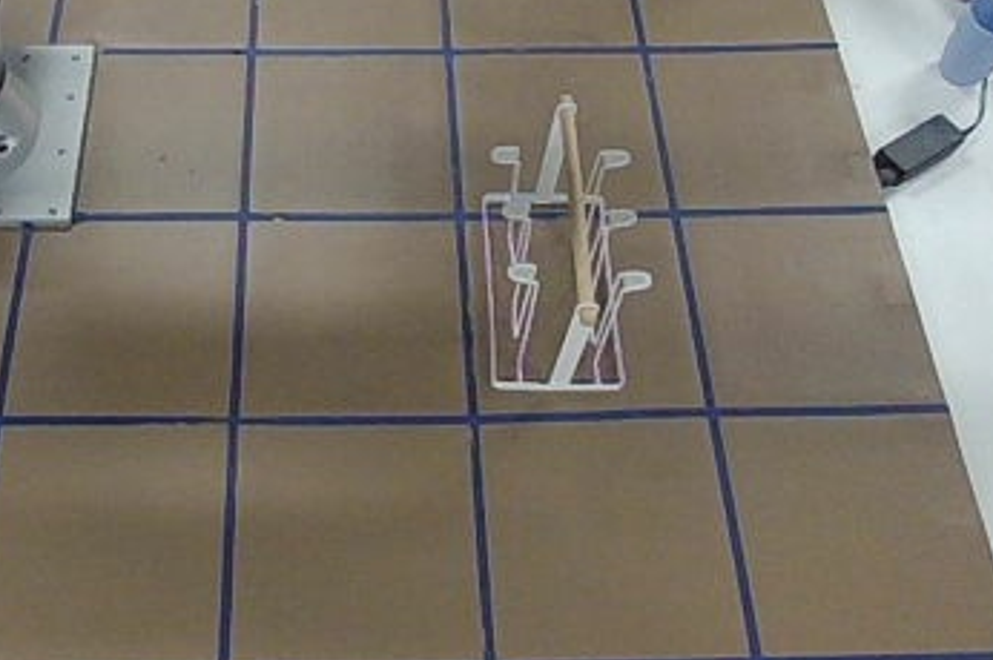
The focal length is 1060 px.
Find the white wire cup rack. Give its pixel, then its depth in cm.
(555, 299), 111.2 cm
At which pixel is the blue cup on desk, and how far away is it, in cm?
(991, 27), 130.3 cm
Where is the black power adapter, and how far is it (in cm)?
(937, 133), 130.0 cm
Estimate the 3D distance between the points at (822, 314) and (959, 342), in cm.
20.2
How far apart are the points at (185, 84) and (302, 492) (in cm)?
52.3
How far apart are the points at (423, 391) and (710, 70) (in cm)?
55.0
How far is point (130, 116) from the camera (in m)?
1.253
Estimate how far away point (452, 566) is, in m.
0.988
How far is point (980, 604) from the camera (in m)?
0.967
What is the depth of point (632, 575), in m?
0.981
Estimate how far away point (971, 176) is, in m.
1.296
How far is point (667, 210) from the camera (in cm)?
117.8
